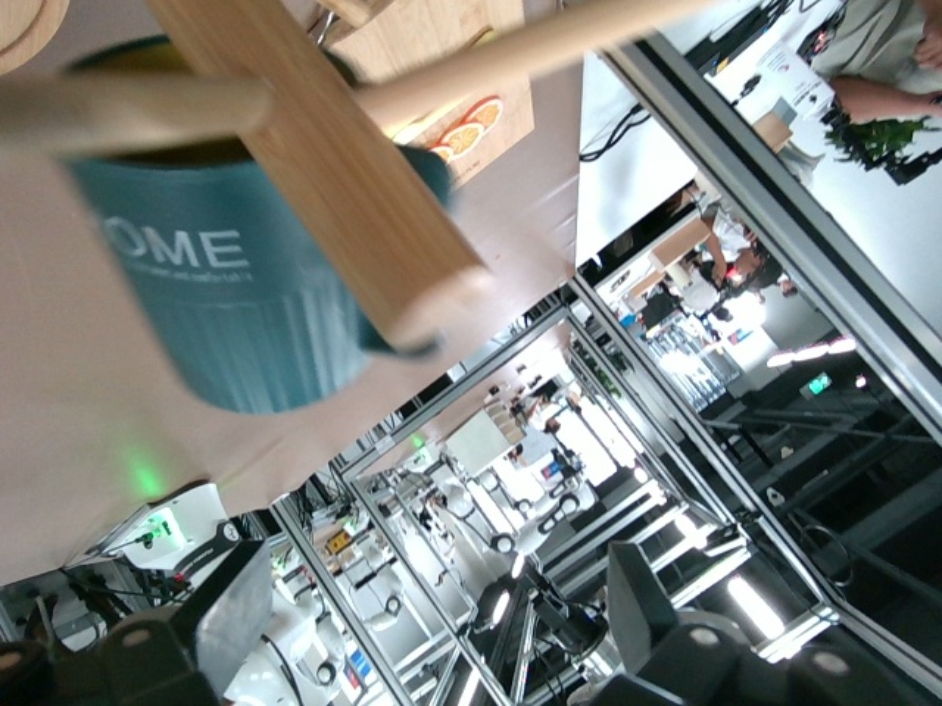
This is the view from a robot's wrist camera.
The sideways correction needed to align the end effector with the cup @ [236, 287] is 5 centimetres to the left.
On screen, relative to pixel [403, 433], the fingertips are lower.
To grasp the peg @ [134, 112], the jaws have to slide left.
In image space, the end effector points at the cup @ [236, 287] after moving up.
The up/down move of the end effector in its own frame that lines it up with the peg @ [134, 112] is 11 centimetres up.
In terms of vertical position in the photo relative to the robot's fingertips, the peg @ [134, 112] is further up.
